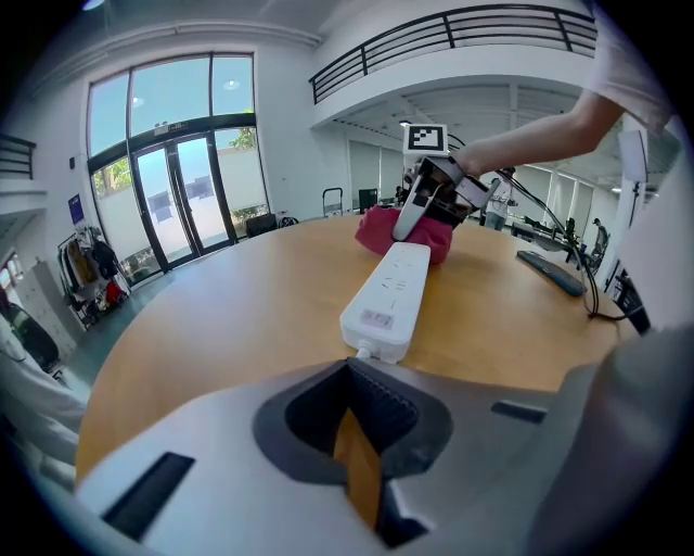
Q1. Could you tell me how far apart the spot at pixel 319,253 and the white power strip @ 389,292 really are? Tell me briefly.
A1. Best guess: 212 mm.

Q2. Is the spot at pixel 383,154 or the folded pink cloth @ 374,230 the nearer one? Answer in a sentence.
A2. The folded pink cloth @ 374,230 is nearer.

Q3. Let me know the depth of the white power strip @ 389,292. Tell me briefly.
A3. Roughly 143 mm.

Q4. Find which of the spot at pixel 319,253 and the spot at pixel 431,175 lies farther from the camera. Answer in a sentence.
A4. The spot at pixel 319,253 lies farther out.

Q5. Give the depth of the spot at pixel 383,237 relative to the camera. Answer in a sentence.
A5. The spot at pixel 383,237 sits about 256 mm away.

